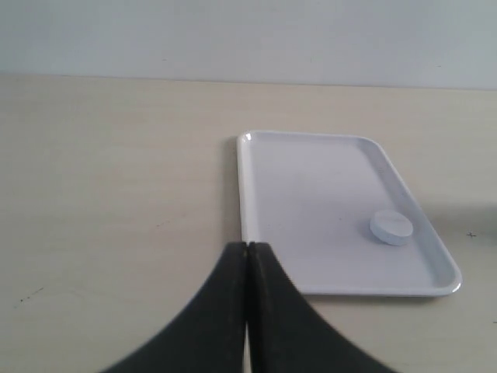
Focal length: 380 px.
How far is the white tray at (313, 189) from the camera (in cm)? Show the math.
True size ≈ 19.2 cm
Edge pixels: (240, 211), (425, 216)
Size in the image = √((425 - 240)² + (216 - 211)²) = 185 px
Depth = focal length · true size / size in the image = 380 · 19.2 / 185 = 39.4 cm
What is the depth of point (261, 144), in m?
0.50
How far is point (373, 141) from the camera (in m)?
0.51
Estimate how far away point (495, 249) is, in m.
0.38
